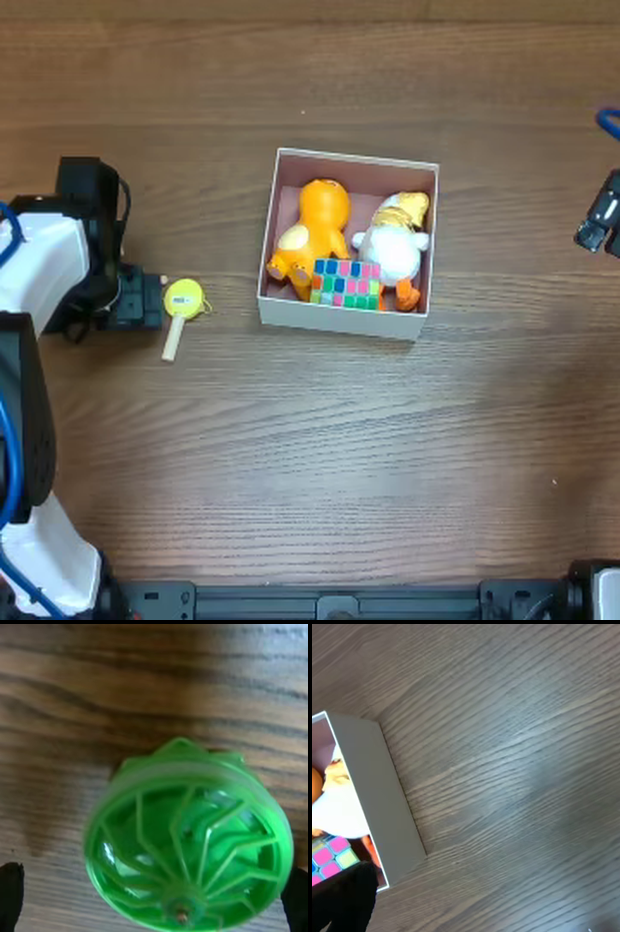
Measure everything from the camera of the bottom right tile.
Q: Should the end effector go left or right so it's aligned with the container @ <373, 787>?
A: left
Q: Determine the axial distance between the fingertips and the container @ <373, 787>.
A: approximately 202 millimetres
